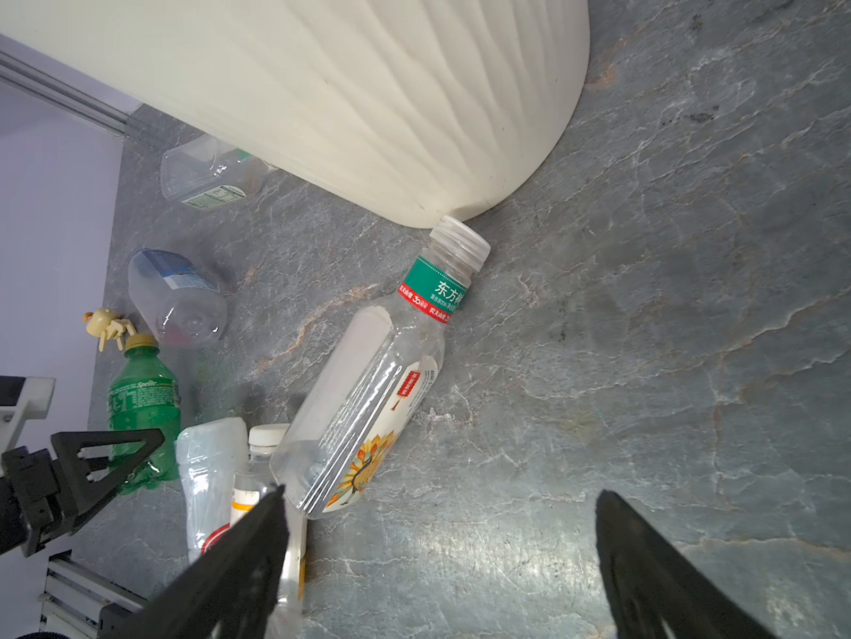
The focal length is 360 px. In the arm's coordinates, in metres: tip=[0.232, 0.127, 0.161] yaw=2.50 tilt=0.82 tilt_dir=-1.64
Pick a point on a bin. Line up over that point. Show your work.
Bin: pixel (366, 83)
Going straight down, the gripper lands at: (559, 437)
Offset right in the image ≈ -0.033 m
Offset up in the image ≈ 0.139 m
Image right, in the arm's axes = (cos(yaw), sin(yaw)) = (cos(2.50), sin(2.50)) = (-0.801, 0.598)
Image up, in the arm's axes = (-sin(yaw), cos(yaw)) = (-0.598, -0.801)
Move = offset right · image right + offset up · image up = -0.033 · (-0.801, 0.598) + 0.139 · (-0.598, -0.801) = (-0.057, -0.131) m
New position = tip + move = (0.232, 0.127) + (-0.057, -0.131) = (0.175, -0.004) m
Distance to move = √((-0.057)² + (-0.131)²) = 0.143 m
Lined up to begin with (within 0.02 m)? 0.143 ≥ 0.02, so no
